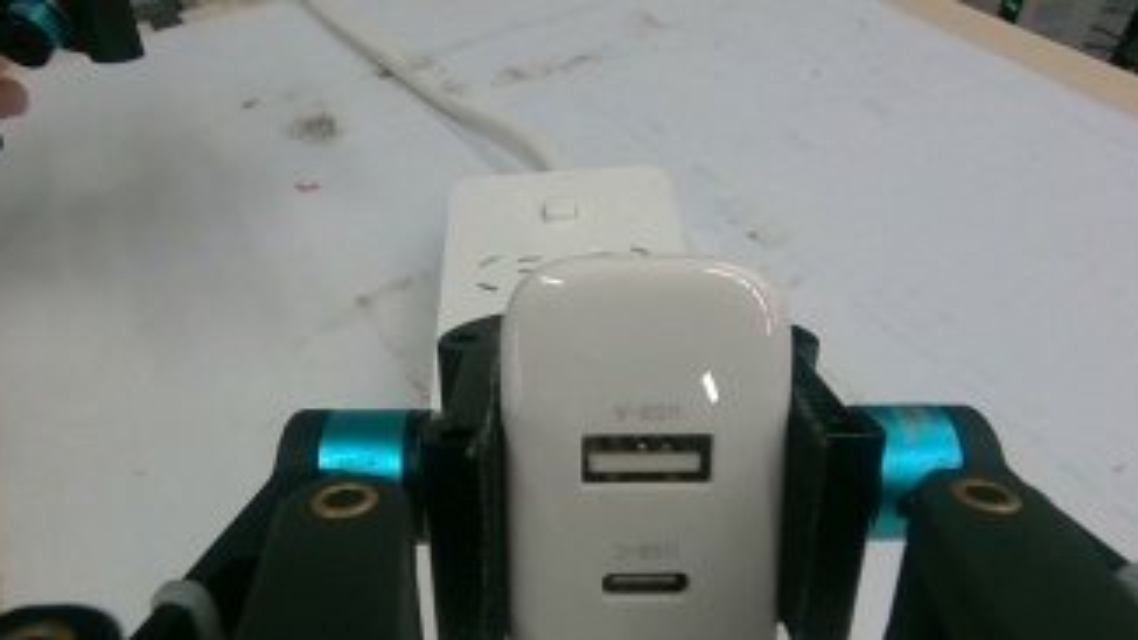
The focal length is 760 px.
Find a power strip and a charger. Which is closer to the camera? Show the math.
Power strip: pixel (526, 218), depth ≈ 28.4 cm
Charger: pixel (646, 368), depth ≈ 9.2 cm
Comparison: 9.2 < 28.4
Closer: charger
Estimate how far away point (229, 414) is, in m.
0.269
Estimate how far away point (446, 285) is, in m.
0.263
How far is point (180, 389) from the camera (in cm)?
27.7
